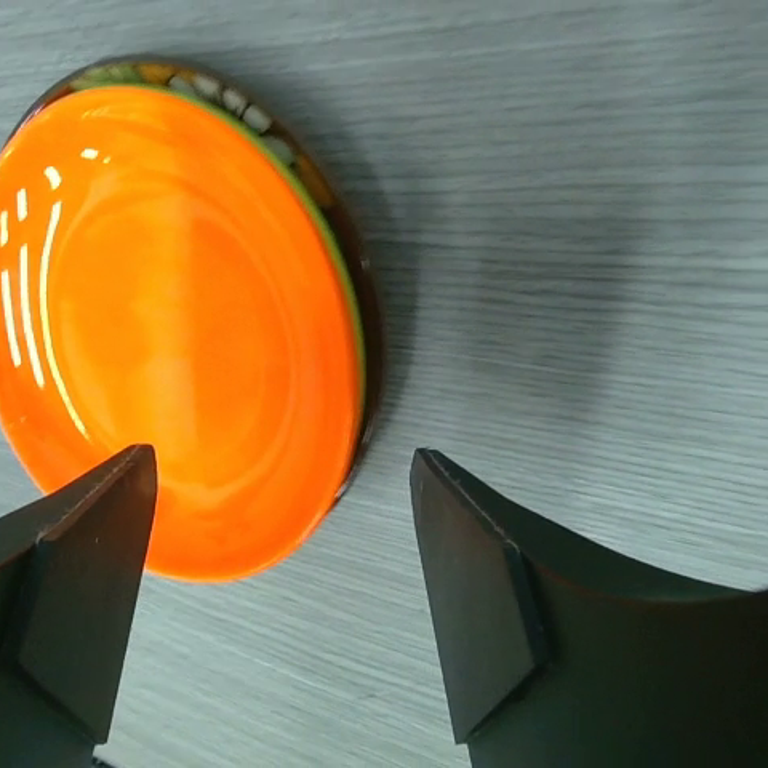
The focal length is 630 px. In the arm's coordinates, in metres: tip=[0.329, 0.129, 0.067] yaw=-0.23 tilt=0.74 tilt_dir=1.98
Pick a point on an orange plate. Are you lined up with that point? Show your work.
Orange plate: at (159, 303)
Spot straight below the gripper: (316, 432)
Offset right in the image ~ -0.063 m
Offset up in the image ~ 0.025 m
Image right, in the arm's axes = (cos(yaw), sin(yaw)) = (cos(-0.23), sin(-0.23)) = (0.974, -0.228)
Image up, in the arm's axes = (-sin(yaw), cos(yaw)) = (0.228, 0.974)
Move = offset right * image right + offset up * image up = -0.063 * (0.974, -0.228) + 0.025 * (0.228, 0.974) = (-0.056, 0.039) m
New position = tip + move = (0.329, 0.129) + (-0.056, 0.039) = (0.273, 0.168) m
Distance to move = sqrt((-0.056)**2 + 0.039**2) = 0.068 m
Lined up (within 0.02 m)? 0.068 >= 0.02, so no
